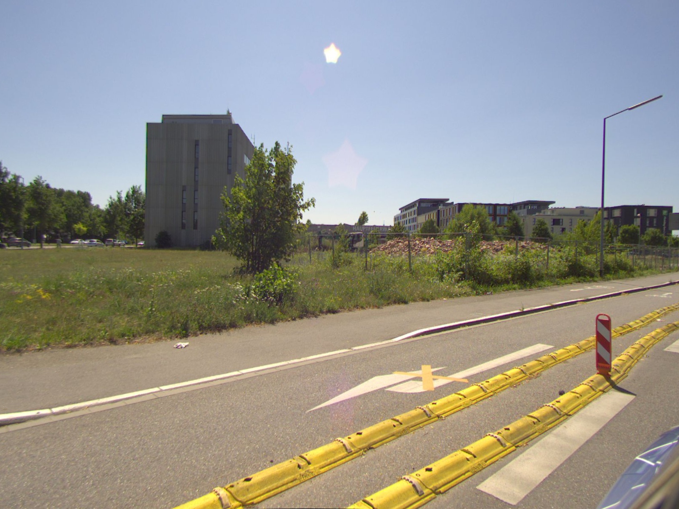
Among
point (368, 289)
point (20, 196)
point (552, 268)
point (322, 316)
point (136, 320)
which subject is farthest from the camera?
point (20, 196)

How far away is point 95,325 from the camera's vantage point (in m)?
6.35

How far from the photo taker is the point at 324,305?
9.55m

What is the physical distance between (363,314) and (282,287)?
184 centimetres

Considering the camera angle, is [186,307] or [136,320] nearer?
[136,320]

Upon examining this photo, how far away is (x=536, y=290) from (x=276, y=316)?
11.0 m

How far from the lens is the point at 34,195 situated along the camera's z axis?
57140 mm

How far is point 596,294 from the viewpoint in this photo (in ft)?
49.6

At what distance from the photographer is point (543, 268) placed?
1887cm

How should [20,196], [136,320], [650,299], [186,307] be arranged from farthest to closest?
1. [20,196]
2. [650,299]
3. [186,307]
4. [136,320]

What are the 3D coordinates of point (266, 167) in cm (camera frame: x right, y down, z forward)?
(-278, -318, 1581)

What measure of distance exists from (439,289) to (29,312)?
10116mm

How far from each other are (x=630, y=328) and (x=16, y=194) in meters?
61.8

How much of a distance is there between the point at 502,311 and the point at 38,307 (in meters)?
9.67

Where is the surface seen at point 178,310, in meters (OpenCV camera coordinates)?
(-2.94, 0.99, 7.51)

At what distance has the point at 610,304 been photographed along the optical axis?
12894 mm

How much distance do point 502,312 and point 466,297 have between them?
101 inches

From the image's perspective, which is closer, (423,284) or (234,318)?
(234,318)

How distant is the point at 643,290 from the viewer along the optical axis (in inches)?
730

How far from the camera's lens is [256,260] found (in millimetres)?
16750

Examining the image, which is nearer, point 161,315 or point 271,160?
point 161,315

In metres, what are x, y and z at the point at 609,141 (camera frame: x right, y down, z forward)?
(14.10, -5.74, 23.09)

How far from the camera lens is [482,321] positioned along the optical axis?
30.0 feet
